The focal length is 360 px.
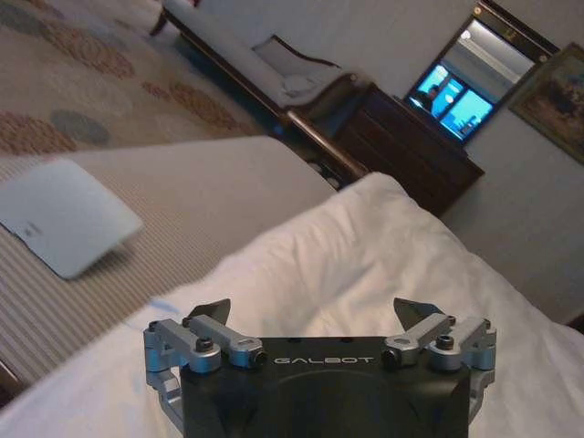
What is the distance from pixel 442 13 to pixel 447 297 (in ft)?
9.61

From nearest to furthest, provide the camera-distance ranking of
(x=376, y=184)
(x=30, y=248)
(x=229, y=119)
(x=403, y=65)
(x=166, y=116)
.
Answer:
(x=30, y=248), (x=376, y=184), (x=166, y=116), (x=229, y=119), (x=403, y=65)

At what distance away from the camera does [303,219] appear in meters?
0.74

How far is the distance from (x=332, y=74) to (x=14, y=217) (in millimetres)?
2631

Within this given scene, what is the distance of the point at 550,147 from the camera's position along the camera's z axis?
9.656ft

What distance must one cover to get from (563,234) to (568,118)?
3.188ft

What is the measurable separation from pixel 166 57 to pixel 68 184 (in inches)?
109.45

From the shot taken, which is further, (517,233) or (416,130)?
(517,233)

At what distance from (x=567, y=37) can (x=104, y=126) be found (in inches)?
129.46

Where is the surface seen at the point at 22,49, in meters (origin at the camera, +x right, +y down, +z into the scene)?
(-1.332, -0.865, 1.757)

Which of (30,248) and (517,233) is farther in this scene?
(517,233)

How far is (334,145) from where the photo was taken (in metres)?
1.69

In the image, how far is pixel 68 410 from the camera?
0.834ft

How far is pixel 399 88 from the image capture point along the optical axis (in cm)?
321.1

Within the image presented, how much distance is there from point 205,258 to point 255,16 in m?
3.42

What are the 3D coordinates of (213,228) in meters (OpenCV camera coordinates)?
(-0.193, 0.007, 0.864)

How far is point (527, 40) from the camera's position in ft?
9.16

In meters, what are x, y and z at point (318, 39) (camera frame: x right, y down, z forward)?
(0.226, -1.729, 3.335)

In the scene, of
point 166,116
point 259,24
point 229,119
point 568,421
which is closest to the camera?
point 568,421

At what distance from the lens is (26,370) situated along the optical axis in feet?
1.35

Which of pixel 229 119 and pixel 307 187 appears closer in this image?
pixel 307 187

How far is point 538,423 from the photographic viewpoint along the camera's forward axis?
711mm

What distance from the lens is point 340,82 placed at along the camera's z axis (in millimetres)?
2728
